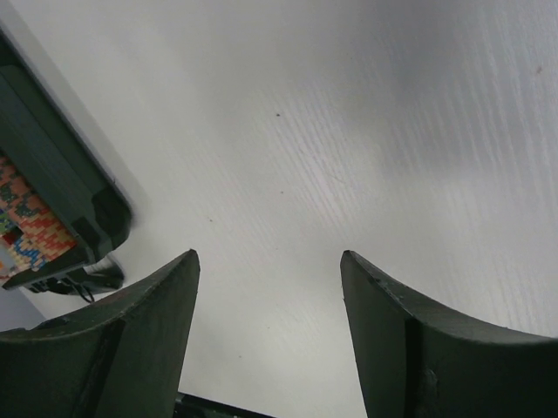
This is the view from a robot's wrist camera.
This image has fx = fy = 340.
Looking from the camera, how much further away is the spot at [25, 242] than the spot at [247, 171] in centimetres? Digits only. 8
Which sits closer to the camera, the spot at [448, 304] or the spot at [1, 249], in this frame? spot at [448, 304]
The spot at [344, 143] and the spot at [272, 165]: which of them is farther from the lens? spot at [272, 165]
So how far is the spot at [1, 249] from the spot at [272, 165] in centimetres? Digits only. 31
Distance between the spot at [25, 242] and the spot at [317, 175] please
Use centimetres. Digits only. 27
What's the range from the camera to the spot at [317, 175] in centimetres? Digits only. 19
